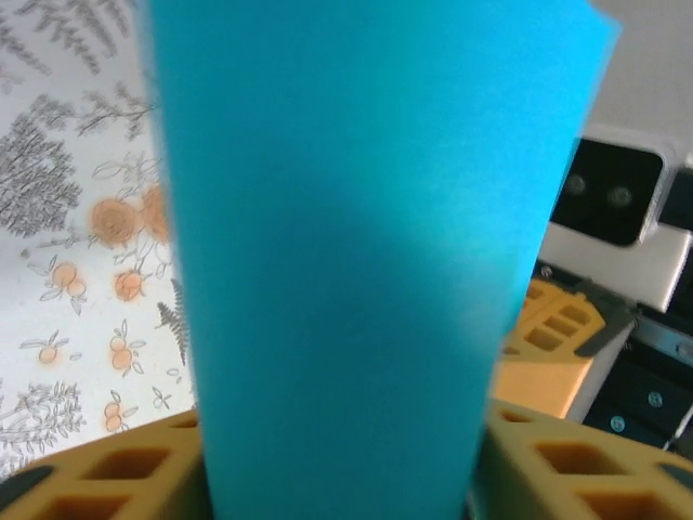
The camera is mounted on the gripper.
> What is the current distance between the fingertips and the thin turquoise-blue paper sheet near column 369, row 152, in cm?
approx. 6.7 cm
